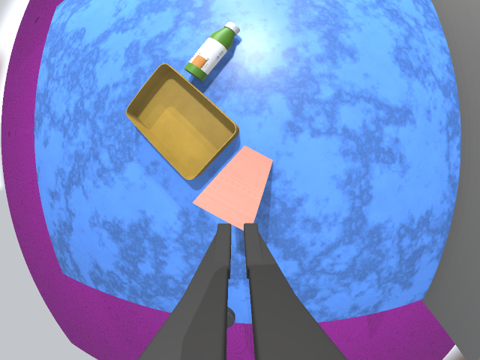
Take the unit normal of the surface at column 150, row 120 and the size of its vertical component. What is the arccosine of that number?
0°
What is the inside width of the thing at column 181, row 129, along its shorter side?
13.0 centimetres
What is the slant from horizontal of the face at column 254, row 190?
75°
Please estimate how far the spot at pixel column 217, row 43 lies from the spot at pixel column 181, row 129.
18.0 centimetres
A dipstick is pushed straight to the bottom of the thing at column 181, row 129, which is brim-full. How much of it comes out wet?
3.7 centimetres
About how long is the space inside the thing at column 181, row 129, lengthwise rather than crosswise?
20.4 centimetres
